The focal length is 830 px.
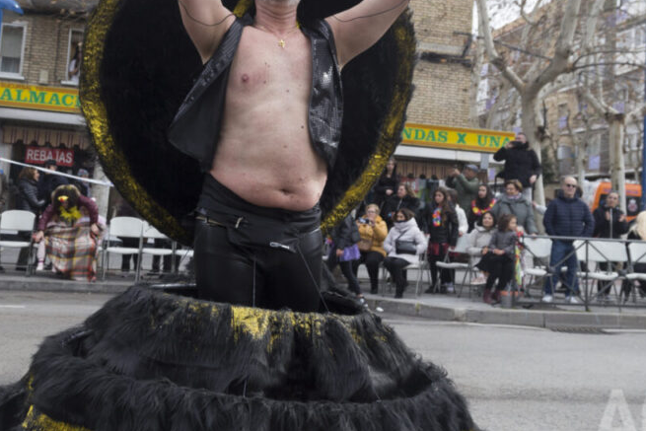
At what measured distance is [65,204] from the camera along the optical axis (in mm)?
12760

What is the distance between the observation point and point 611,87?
27.7 m

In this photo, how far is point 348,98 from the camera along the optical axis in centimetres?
316

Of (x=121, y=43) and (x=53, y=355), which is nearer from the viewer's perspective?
(x=53, y=355)

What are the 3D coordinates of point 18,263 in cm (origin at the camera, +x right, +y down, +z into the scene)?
(-523, 83, 1399)

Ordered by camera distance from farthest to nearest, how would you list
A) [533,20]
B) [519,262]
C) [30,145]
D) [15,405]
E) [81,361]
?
[533,20] → [30,145] → [519,262] → [15,405] → [81,361]

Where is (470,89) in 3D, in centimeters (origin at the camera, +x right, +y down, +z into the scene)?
(446, -384, 2528)

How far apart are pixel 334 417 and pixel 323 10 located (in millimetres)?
1655

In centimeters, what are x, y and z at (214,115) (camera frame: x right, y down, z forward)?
(-35, -32, 262)

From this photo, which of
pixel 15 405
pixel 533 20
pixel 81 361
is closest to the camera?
pixel 81 361

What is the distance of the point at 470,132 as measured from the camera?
23.9 meters

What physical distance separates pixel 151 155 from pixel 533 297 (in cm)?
1182

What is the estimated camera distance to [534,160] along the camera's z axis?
14.5 metres

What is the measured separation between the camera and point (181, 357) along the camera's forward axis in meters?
2.15

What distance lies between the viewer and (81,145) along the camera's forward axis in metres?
22.2

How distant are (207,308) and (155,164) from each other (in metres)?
0.93

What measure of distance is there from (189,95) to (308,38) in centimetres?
46

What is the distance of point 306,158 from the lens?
2.61 meters

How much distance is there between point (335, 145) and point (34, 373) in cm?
115

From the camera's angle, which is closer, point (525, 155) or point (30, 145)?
point (525, 155)

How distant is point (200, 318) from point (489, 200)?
13631 mm

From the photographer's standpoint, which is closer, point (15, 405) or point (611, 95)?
point (15, 405)

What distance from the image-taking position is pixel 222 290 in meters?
2.53
